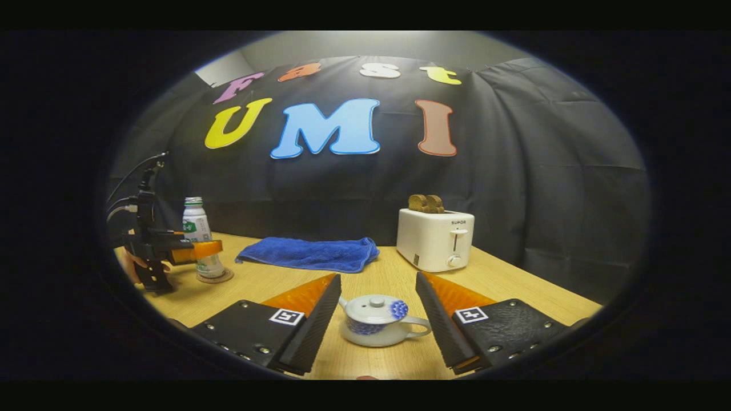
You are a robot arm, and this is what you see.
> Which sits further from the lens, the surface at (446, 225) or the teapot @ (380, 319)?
The surface at (446, 225).
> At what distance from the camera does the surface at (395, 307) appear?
Approx. 15.6 cm.
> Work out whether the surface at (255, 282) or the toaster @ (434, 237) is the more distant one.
The toaster @ (434, 237).
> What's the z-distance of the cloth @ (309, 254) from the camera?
Approx. 41.2 cm.
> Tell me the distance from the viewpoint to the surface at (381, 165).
Approx. 53.7 cm.
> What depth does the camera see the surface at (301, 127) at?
Approx. 48.4 cm.
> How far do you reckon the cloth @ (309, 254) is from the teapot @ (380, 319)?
Approx. 31.3 cm.
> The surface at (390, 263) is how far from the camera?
Approx. 45.0 cm.
